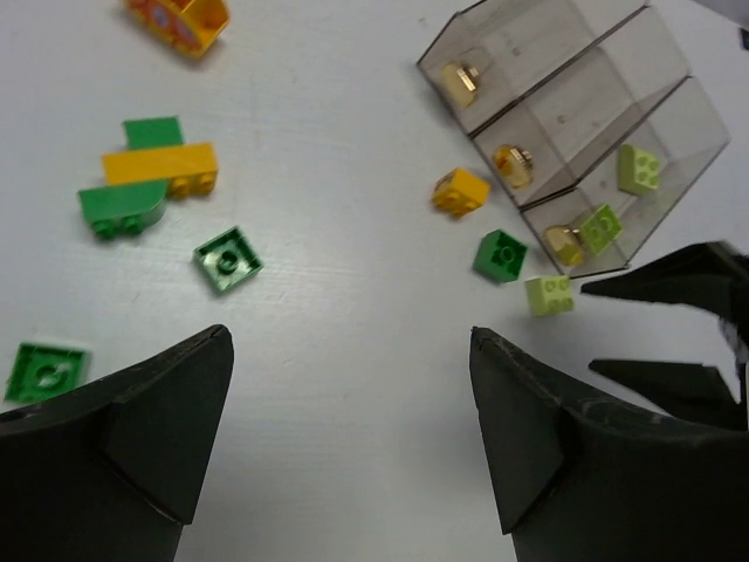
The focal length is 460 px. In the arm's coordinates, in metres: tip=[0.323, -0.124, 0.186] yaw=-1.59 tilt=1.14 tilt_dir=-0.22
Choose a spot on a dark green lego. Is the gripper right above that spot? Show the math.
Dark green lego: at (500, 258)
Spot straight below the gripper: (253, 360)
Offset right in the image ≈ 0.188 m
Offset up in the image ≈ 0.086 m
Image right, in the arm's axes = (cos(yaw), sin(yaw)) = (cos(-1.59), sin(-1.59)) = (-0.019, -1.000)
Image up, in the arm's axes = (-sin(yaw), cos(yaw)) = (1.000, -0.019)
Move = offset right · image right + offset up · image up = 0.188 · (-0.019, -1.000) + 0.086 · (1.000, -0.019) = (0.082, -0.190) m
Target = tip + move = (0.323, -0.124) + (0.082, -0.190) = (0.405, -0.314) m
Length of the move = √(0.082² + (-0.190)²) = 0.207 m
Lined up (within 0.02 m)? 0.207 ≥ 0.02, so no
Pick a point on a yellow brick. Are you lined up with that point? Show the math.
Yellow brick: at (189, 166)
Spot straight below the gripper: (253, 360)
Offset right in the image ≈ -0.051 m
Offset up in the image ≈ 0.114 m
Image right, in the arm's axes = (cos(yaw), sin(yaw)) = (cos(-1.59), sin(-1.59)) = (-0.019, -1.000)
Image up, in the arm's axes = (-sin(yaw), cos(yaw)) = (1.000, -0.019)
Move = offset right · image right + offset up · image up = -0.051 · (-0.019, -1.000) + 0.114 · (1.000, -0.019) = (0.115, 0.049) m
Target = tip + move = (0.323, -0.124) + (0.115, 0.049) = (0.438, -0.075) m
Length of the move = √(0.115² + 0.049²) = 0.125 m
Lined up (within 0.02 m)? 0.125 ≥ 0.02, so no
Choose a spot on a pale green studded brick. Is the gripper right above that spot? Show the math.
Pale green studded brick: at (638, 164)
Spot straight below the gripper: (253, 360)
Offset right in the image ≈ 0.362 m
Offset up in the image ≈ 0.201 m
Image right, in the arm's axes = (cos(yaw), sin(yaw)) = (cos(-1.59), sin(-1.59)) = (-0.019, -1.000)
Image up, in the arm's axes = (-sin(yaw), cos(yaw)) = (1.000, -0.019)
Move = offset right · image right + offset up · image up = 0.362 · (-0.019, -1.000) + 0.201 · (1.000, -0.019) = (0.194, -0.366) m
Target = tip + move = (0.323, -0.124) + (0.194, -0.366) = (0.517, -0.490) m
Length of the move = √(0.194² + (-0.366)²) = 0.414 m
Lined up (within 0.02 m)? 0.414 ≥ 0.02, so no
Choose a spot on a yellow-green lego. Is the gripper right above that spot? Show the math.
Yellow-green lego: at (550, 293)
Spot straight below the gripper: (253, 360)
Offset right in the image ≈ 0.240 m
Offset up in the image ≈ 0.062 m
Image right, in the arm's axes = (cos(yaw), sin(yaw)) = (cos(-1.59), sin(-1.59)) = (-0.019, -1.000)
Image up, in the arm's axes = (-sin(yaw), cos(yaw)) = (1.000, -0.019)
Move = offset right · image right + offset up · image up = 0.240 · (-0.019, -1.000) + 0.062 · (1.000, -0.019) = (0.057, -0.241) m
Target = tip + move = (0.323, -0.124) + (0.057, -0.241) = (0.380, -0.365) m
Length of the move = √(0.057² + (-0.241)²) = 0.248 m
Lined up (within 0.02 m)? 0.248 ≥ 0.02, so no
